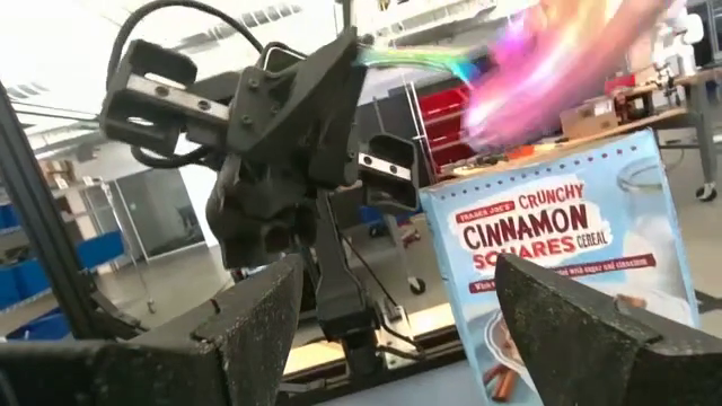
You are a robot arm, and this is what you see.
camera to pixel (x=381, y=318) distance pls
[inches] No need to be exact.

23

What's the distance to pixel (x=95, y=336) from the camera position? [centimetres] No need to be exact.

51

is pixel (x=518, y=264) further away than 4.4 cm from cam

yes

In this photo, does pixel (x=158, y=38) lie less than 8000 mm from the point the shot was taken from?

yes

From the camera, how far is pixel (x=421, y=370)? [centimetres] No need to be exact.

54

